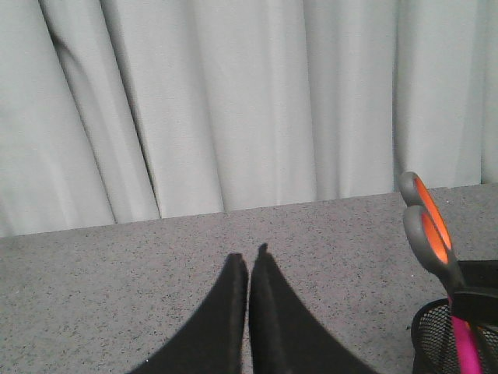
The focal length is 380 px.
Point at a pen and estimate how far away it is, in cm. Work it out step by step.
Position in the image: (467, 343)
Opposite edges: (456, 347), (475, 343)
Span in pixels = √((475 - 456)² + (347 - 343)²) = 19 px
True span ≈ 1.1 cm
Depth = focal length · true span / span in pixels = 380 · 1.1 / 19 = 22.0 cm
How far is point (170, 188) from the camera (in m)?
0.612
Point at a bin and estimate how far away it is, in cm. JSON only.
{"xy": [440, 334], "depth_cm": 29.4}
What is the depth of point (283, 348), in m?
0.067
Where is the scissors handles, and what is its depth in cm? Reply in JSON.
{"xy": [428, 226], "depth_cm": 23.8}
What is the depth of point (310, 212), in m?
0.619
